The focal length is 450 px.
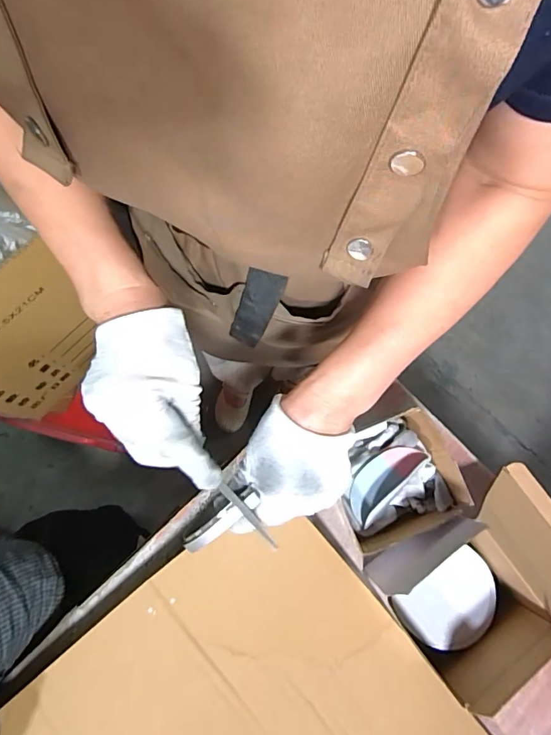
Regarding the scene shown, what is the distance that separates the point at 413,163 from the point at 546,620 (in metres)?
0.52

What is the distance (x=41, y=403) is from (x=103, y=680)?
1.309ft

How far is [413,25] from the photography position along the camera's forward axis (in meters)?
0.14

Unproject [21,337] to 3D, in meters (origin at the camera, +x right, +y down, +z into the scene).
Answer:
(-0.309, -0.037, 0.554)

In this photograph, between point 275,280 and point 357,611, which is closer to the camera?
point 275,280

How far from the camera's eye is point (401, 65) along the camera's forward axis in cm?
15.2

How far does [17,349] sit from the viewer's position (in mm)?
566

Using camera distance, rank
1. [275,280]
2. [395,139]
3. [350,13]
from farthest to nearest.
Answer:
[275,280]
[395,139]
[350,13]

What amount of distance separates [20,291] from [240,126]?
1.332 feet

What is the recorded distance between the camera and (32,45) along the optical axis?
174mm

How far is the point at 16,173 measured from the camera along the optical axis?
0.988 feet

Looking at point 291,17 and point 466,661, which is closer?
point 291,17

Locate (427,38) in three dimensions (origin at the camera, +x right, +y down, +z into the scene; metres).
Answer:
(0.050, -0.107, 0.142)

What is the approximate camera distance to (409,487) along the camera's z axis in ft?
1.88

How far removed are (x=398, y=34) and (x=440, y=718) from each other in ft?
2.29

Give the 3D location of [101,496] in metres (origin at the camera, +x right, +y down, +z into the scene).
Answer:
(-0.509, 0.376, 1.336)

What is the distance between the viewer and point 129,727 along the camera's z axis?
54.5cm

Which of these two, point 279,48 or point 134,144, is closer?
point 279,48

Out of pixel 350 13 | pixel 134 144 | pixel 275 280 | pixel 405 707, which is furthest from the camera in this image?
pixel 405 707

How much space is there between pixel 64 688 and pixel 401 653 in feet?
1.33

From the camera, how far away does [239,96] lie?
16.7cm

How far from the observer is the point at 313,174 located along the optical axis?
0.20 meters

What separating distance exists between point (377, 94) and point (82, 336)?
0.60m
